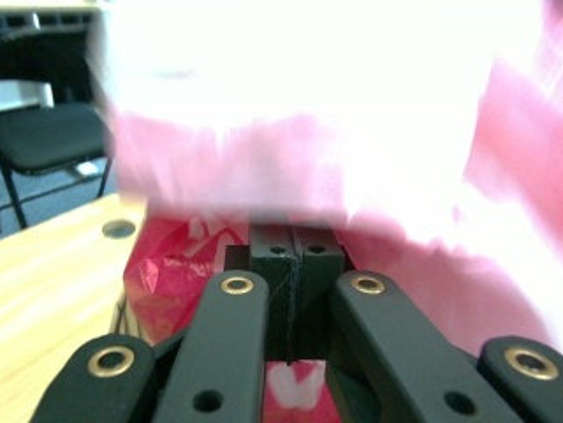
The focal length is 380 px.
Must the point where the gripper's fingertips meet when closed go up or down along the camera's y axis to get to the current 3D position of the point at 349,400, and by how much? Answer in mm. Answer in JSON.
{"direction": "down", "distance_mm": 28}

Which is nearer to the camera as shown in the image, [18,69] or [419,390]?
[419,390]

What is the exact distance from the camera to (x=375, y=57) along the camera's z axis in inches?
3.67

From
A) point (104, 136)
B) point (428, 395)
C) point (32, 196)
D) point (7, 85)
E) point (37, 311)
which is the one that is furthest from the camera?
point (7, 85)

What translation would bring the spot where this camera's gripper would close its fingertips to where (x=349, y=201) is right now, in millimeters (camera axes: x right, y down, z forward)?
(19, -10, -11)

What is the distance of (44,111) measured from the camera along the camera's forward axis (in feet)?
3.956

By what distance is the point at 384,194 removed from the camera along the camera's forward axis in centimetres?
10.3

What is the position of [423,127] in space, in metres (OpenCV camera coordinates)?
(0.034, -0.021, 0.097)

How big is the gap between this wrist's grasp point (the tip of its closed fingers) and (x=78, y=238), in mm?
499

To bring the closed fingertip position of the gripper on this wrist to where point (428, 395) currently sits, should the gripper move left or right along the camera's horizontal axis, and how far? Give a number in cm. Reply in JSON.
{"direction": "right", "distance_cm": 2.0}

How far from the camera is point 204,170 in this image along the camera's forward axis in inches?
3.92

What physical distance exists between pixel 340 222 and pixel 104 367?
7.0cm

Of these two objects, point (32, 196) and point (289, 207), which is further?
point (32, 196)

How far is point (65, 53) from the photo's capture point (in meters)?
0.916

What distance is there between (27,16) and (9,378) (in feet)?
5.589

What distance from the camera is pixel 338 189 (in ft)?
0.330

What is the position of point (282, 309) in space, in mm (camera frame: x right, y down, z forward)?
(0, 22, 87)

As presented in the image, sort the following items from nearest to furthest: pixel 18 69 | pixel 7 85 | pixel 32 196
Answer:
pixel 18 69, pixel 32 196, pixel 7 85

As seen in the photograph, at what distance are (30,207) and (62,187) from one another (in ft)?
0.555

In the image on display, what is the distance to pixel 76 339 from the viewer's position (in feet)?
1.291

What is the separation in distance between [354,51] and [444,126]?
29mm

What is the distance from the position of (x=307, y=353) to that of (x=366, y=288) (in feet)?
0.077

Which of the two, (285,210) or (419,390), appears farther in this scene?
(285,210)

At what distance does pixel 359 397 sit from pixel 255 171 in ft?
0.183

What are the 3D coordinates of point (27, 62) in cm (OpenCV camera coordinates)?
(-61.3, -35.9, 86.0)

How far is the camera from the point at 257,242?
0.091 metres

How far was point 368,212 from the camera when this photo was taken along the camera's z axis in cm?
10.5
